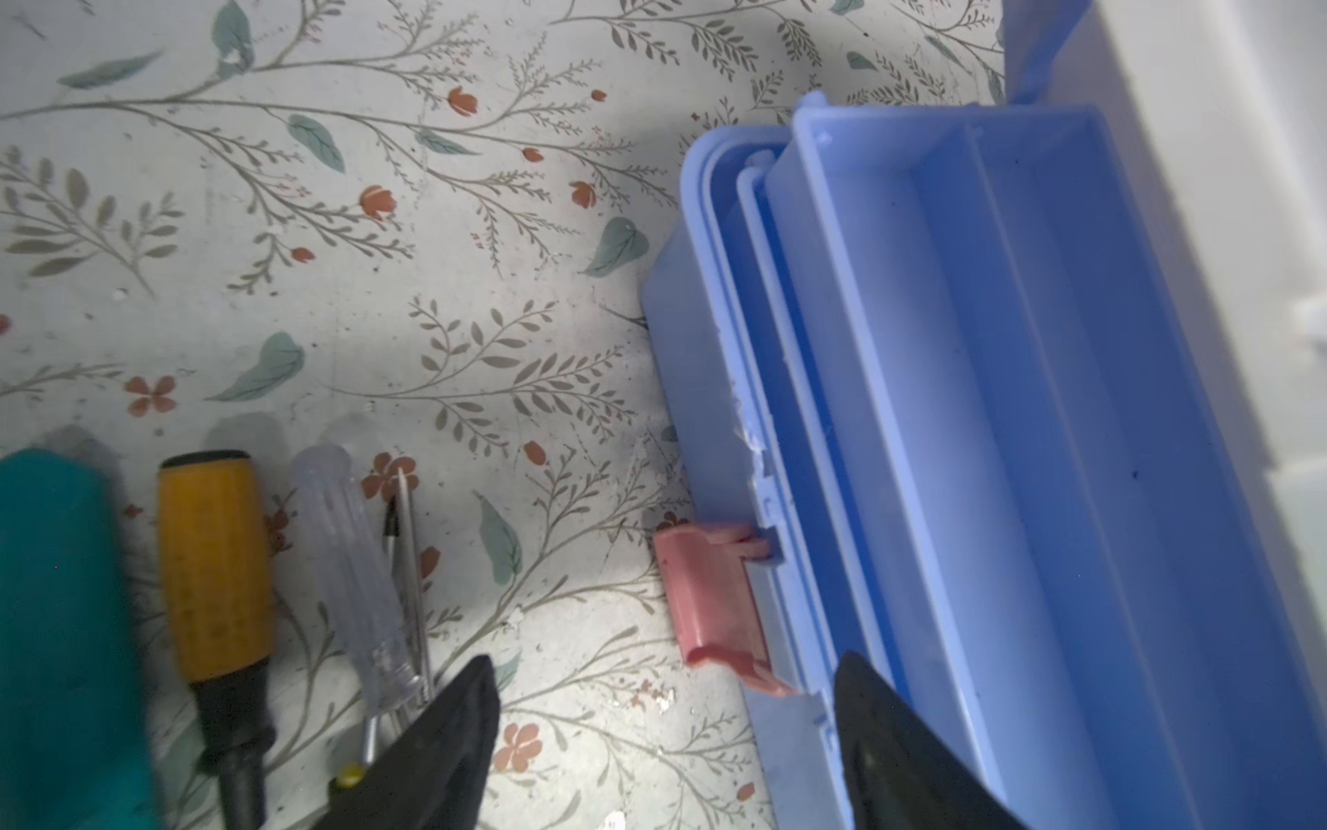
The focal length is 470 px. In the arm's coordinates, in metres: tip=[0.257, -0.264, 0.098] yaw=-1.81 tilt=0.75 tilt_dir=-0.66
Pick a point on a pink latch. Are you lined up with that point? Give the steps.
Pink latch: pixel (717, 611)
Going straight down, the gripper lands at: (576, 610)
Offset right in the image ~ 0.041 m
Offset up in the image ~ 0.003 m
Image right, in the arm's axes = (cos(yaw), sin(yaw)) = (cos(-1.81), sin(-1.81)) = (-0.237, -0.972)
Image up, in the arm's axes = (-sin(yaw), cos(yaw)) = (0.972, -0.237)
Move = offset right * image right + offset up * image up = 0.041 * (-0.237, -0.972) + 0.003 * (0.972, -0.237) = (-0.007, -0.041) m
New position = tip + move = (0.257, -0.264) + (-0.007, -0.041) = (0.250, -0.305) m
Distance to move = sqrt((-0.007)**2 + (-0.041)**2) = 0.042 m
Lined up (within 0.02 m)? 0.042 >= 0.02, so no
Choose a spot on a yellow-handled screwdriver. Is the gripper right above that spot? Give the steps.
Yellow-handled screwdriver: pixel (215, 568)
Going straight down, the gripper lands at: (576, 610)
Offset right in the image ~ -0.102 m
Offset up in the image ~ 0.020 m
Image right, in the arm's axes = (cos(yaw), sin(yaw)) = (cos(-1.81), sin(-1.81)) = (-0.237, -0.972)
Image up, in the arm's axes = (-sin(yaw), cos(yaw)) = (0.972, -0.237)
Move = offset right * image right + offset up * image up = -0.102 * (-0.237, -0.972) + 0.020 * (0.972, -0.237) = (0.044, 0.094) m
New position = tip + move = (0.257, -0.264) + (0.044, 0.094) = (0.301, -0.170) m
Distance to move = sqrt(0.044**2 + 0.094**2) = 0.104 m
Lined up (within 0.02 m)? 0.104 >= 0.02, so no
